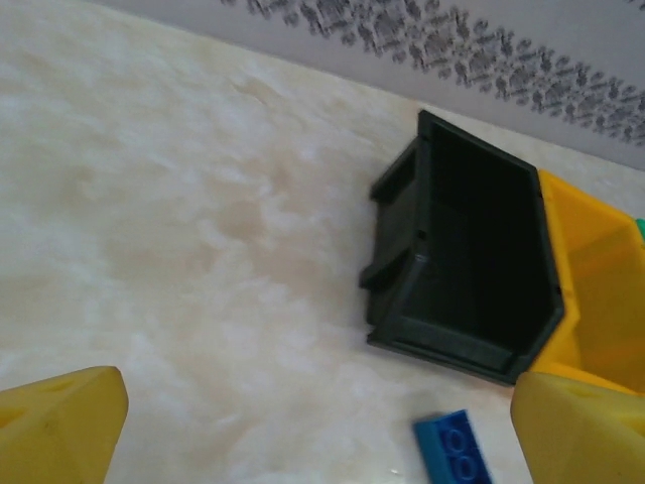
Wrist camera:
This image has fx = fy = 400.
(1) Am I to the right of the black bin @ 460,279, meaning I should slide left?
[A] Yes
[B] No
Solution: [B] No
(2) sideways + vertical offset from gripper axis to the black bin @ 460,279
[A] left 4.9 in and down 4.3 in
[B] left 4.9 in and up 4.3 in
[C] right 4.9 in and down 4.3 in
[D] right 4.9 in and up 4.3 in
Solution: [C] right 4.9 in and down 4.3 in
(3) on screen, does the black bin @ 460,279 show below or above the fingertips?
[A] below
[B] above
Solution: [B] above
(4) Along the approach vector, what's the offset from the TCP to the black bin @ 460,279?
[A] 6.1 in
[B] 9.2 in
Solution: [B] 9.2 in
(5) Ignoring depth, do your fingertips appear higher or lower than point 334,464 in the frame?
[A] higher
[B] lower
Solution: [A] higher
